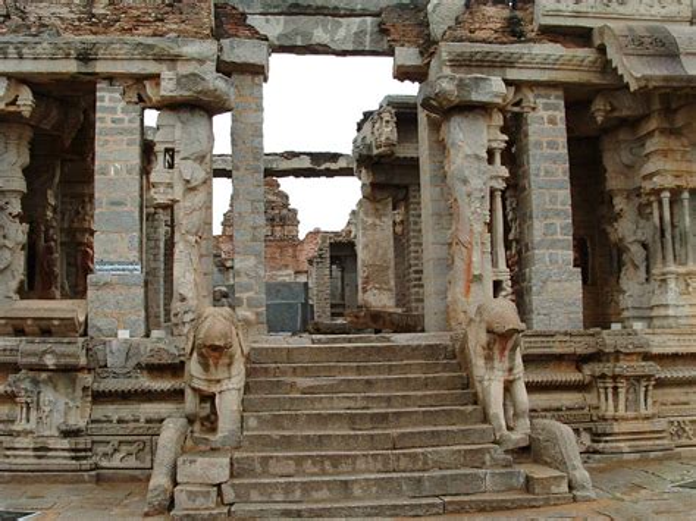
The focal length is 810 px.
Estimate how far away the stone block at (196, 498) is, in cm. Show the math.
Opposite edges: (174, 497), (218, 497)
Physical size: about 32.3 cm
Size in the image = 218 - 174 = 44 px
Distance from the camera = focal length * physical size / size in the image = 810 * 32.3 / 44 = 594.6 cm
